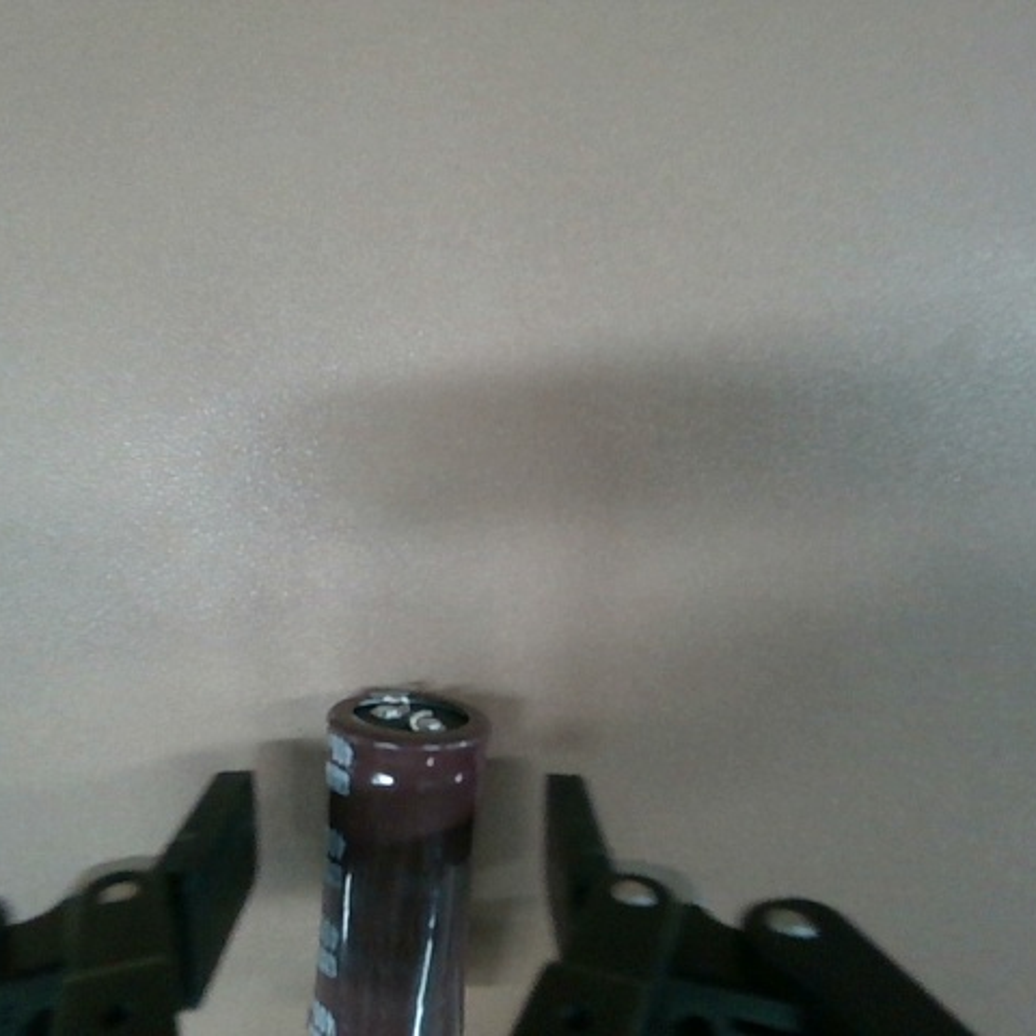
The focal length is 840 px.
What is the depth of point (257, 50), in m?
0.160
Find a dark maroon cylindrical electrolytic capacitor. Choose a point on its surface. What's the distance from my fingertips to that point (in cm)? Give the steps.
Where the fingertips would meet: pixel (396, 843), depth ≈ 16.4 cm
Dark maroon cylindrical electrolytic capacitor: pixel (406, 750), depth ≈ 14.1 cm
Ahead = object depth - fingertip depth = 14.1 - 16.4 = -2.3 cm
Right of the fingertips ≈ 0.3 cm
Down from the fingertips ≈ -2.5 cm
Total distance = √(ahead² + right² + down²) = √((-2.3)² + 0.3² + (-2.5)²) = 3.4 cm
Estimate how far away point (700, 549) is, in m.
0.162
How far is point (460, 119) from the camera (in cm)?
15.9
